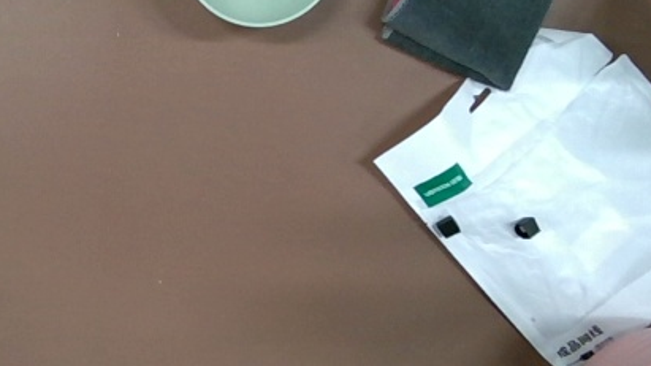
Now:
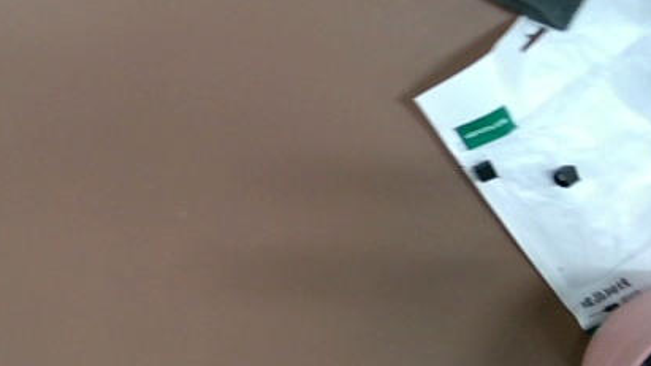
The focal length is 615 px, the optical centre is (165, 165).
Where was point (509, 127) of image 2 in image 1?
[465, 183]
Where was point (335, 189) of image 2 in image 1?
[304, 251]
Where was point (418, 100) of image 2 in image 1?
[378, 162]
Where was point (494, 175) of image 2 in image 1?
[458, 230]
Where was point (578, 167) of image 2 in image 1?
[537, 218]
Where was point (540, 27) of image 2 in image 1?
[485, 88]
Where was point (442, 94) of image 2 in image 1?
[399, 155]
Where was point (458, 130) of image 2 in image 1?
[417, 189]
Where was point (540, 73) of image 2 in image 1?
[490, 131]
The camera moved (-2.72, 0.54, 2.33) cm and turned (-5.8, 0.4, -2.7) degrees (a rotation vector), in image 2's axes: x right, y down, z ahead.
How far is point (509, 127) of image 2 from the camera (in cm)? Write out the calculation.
In image 1: (465, 183)
Lens distortion: small
With the camera's turn undone = (465, 183) rotated by (5.8, -0.4, 2.7) degrees = (460, 135)
Disparity in x = 460 − 509 = -49 px
Pixels from centre = 460 − 165 = 295 px
Depth = (focal length × move right − pixels from centre × move ahead) ÷ disparity = (615 × (-2.72) − 295 × 2.33) ÷ (-49) = (-1672.8 − 687.35) ÷ (-49) = -2360.15 ÷ (-49) = 48.2 cm
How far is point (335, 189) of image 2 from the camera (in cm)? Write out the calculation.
In image 1: (304, 251)
Lens distortion: small
With the camera's turn undone = (304, 251) rotated by (5.8, -0.4, 2.7) degrees = (296, 194)
Disparity in x = 296 − 335 = -39 px
Pixels from centre = 296 − 165 = 131 px
Depth = (focal length × move right − pixels from centre × move ahead) ÷ disparity = (615 × (-2.72) − 131 × 2.33) ÷ (-39) = (-1672.8 − 305.23) ÷ (-39) = -1978.03 ÷ (-39) = 50.7 cm
